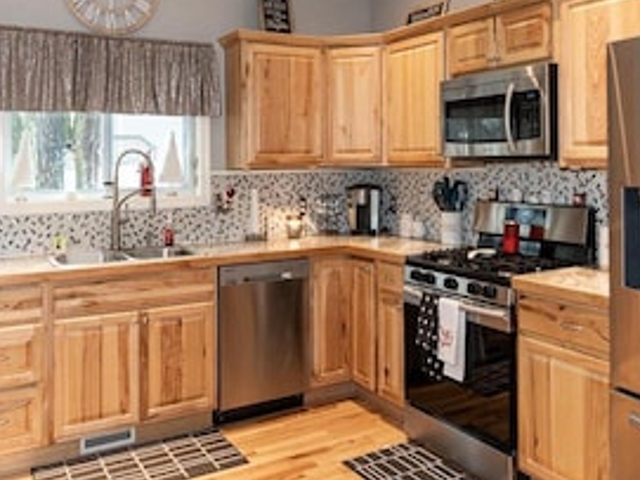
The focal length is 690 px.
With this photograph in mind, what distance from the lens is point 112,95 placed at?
13.3 feet

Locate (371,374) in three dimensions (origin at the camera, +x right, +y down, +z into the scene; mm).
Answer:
(309, 823, 4174)

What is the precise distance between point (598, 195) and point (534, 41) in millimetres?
837

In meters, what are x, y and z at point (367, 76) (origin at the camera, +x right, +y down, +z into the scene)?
(0.30, -1.06, 4.54)

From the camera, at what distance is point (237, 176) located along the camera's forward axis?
15.2 ft

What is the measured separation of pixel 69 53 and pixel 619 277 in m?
3.13

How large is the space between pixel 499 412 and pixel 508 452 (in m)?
0.18

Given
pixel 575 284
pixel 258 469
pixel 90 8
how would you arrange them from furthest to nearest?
1. pixel 90 8
2. pixel 258 469
3. pixel 575 284

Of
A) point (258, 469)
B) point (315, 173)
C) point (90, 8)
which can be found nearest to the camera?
point (258, 469)

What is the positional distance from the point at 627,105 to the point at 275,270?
89.2 inches

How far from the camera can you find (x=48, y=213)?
156 inches

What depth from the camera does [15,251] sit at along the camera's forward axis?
12.7ft

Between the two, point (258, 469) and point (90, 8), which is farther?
point (90, 8)

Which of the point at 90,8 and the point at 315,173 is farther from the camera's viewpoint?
the point at 315,173

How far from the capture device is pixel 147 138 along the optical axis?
4.37 metres

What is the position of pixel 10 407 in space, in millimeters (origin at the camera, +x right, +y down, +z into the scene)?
(-1521, 825, 3295)

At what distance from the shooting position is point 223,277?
3.93 meters

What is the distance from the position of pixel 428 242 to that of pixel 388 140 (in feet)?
2.33

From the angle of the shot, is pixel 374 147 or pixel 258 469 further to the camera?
pixel 374 147

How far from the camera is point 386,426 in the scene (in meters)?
4.03

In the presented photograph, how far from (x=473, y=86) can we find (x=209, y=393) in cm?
224

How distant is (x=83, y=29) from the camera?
4062 millimetres

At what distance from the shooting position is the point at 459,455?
348cm
